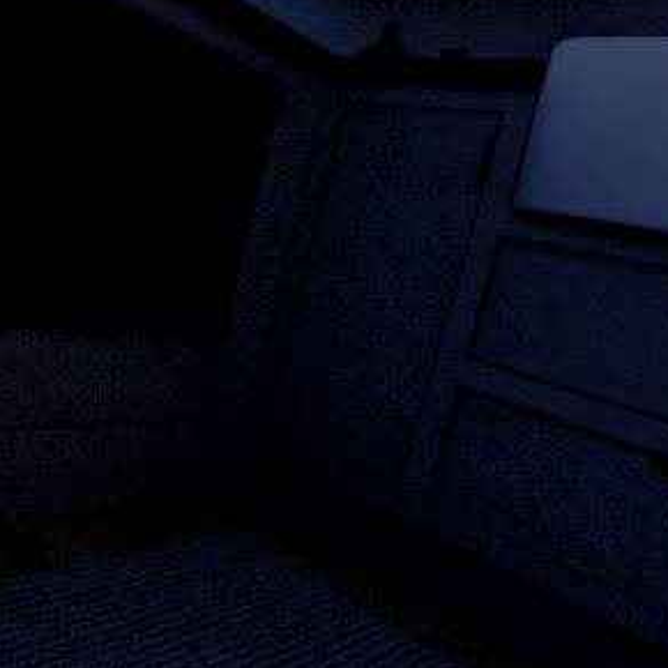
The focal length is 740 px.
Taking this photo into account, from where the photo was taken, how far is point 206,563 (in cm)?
137

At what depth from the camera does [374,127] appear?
1.63 meters

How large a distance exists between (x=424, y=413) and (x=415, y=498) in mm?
170

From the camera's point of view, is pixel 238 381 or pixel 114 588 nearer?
pixel 114 588

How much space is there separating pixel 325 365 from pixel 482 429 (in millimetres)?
376

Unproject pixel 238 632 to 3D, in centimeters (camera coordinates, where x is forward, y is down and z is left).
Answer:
(118, 47, 16)

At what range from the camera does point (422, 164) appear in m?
1.56

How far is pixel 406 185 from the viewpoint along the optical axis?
5.17 ft

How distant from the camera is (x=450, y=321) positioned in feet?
4.91

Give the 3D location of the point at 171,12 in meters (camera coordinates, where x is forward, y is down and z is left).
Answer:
(1.28, -0.58, 0.30)

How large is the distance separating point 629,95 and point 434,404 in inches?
25.2

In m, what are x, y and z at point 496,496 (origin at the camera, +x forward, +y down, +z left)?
(1.44, 0.30, -0.29)

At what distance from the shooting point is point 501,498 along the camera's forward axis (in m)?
1.44

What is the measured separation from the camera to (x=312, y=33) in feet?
8.71

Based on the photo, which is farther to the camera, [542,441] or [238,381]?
[238,381]

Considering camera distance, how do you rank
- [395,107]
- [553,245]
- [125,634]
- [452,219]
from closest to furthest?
[125,634], [553,245], [452,219], [395,107]

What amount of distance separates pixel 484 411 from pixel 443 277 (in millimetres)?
273

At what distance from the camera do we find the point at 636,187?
1277 millimetres

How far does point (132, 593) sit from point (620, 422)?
0.86 metres

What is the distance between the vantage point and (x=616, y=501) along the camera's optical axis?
4.37 feet

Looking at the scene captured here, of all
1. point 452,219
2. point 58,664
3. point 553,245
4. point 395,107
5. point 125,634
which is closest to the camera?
point 58,664

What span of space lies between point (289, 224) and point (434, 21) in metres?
1.09

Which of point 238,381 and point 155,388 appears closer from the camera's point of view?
point 155,388
